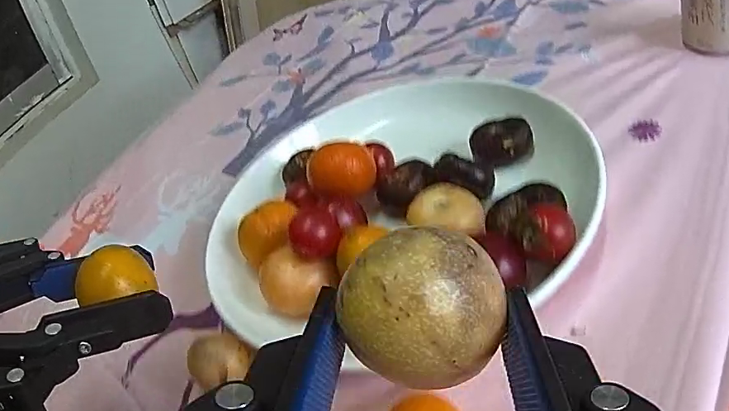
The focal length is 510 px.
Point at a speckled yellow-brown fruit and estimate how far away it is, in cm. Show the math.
Pixel: (421, 307)
Edge pixels: (337, 301), (507, 316)
Span in the image = √((507 − 337)² + (316 − 301)²) = 171 px
Physical span ≈ 3.8 cm
Distance from the camera = focal length × physical span / span in the image = 510 × 3.8 / 171 = 11.3 cm
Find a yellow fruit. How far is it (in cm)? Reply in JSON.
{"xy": [217, 358], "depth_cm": 24.2}
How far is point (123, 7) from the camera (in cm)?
127.6
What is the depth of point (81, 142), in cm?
120.1
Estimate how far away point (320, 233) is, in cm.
26.8
